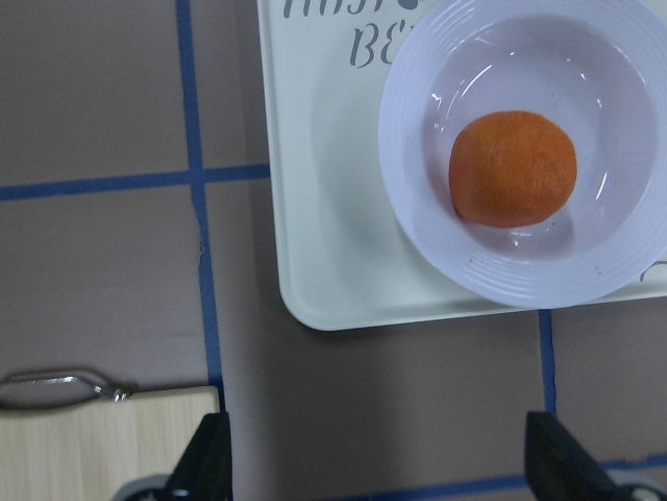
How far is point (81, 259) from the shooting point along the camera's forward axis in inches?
12.62

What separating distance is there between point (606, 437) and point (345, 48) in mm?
326

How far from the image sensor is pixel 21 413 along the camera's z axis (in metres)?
0.318

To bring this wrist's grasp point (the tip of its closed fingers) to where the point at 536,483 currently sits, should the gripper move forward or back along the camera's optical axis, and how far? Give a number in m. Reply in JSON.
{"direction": "back", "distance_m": 0.022}

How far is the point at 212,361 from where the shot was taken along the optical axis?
326mm

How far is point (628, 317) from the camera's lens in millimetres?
340

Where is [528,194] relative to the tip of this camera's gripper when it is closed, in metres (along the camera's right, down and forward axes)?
(0.092, -0.089, 0.103)

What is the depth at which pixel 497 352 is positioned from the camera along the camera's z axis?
1.102 feet

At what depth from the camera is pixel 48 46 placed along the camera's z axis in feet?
1.046

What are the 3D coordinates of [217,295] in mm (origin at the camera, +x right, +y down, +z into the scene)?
(-81, 31, 325)

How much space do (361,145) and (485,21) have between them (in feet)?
0.355

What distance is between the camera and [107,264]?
0.322 metres

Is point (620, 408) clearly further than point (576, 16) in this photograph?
Yes

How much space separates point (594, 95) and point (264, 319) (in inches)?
10.66

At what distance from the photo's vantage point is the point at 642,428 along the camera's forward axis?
1.119ft

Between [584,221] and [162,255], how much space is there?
284mm

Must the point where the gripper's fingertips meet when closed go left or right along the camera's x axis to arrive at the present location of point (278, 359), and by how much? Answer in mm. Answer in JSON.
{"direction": "left", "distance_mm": 52}

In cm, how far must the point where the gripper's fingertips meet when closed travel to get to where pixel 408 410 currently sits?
18.4

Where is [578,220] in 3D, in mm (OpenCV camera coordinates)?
(161, -19, 323)

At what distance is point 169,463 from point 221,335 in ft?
0.290

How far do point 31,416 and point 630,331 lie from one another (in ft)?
1.356

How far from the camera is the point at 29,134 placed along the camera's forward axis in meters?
0.318

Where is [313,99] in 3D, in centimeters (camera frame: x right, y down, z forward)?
(-1.7, -10.1, 32.4)
